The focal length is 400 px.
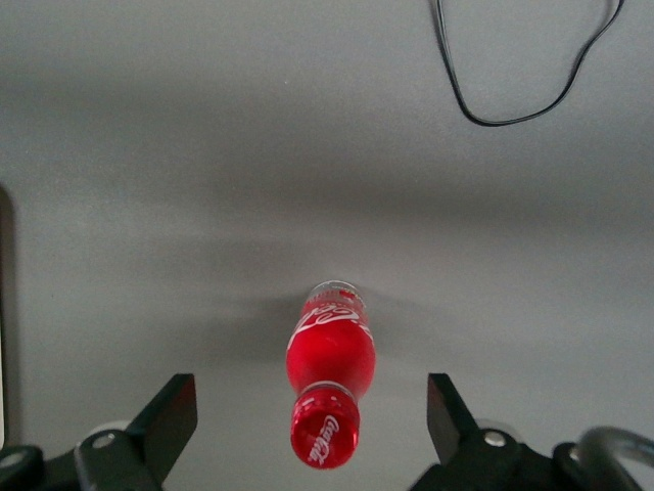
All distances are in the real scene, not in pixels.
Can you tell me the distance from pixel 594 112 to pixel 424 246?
173mm

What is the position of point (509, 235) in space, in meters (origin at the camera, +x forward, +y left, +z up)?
(0.323, -0.146, 0.009)

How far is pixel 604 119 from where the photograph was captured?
31.4 cm

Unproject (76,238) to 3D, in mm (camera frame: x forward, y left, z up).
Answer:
(326, 213, 6)

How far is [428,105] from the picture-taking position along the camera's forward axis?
1.033 feet

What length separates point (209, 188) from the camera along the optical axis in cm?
32.2

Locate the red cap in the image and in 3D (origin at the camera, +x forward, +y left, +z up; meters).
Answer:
(324, 432), at (0.145, 0.003, -0.069)

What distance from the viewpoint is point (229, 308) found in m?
0.33

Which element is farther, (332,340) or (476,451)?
(332,340)

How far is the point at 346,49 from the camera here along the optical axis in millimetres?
312

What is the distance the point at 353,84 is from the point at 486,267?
0.606 ft

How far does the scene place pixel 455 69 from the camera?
12.29 inches

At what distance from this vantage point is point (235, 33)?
31.2 centimetres

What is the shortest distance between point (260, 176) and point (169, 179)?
0.07m

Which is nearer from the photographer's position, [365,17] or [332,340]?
[332,340]

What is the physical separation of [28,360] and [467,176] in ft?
1.32

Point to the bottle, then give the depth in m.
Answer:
(329, 358), 0.189 m

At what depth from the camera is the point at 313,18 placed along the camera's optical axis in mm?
310

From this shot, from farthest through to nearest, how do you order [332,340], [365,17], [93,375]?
[93,375], [365,17], [332,340]
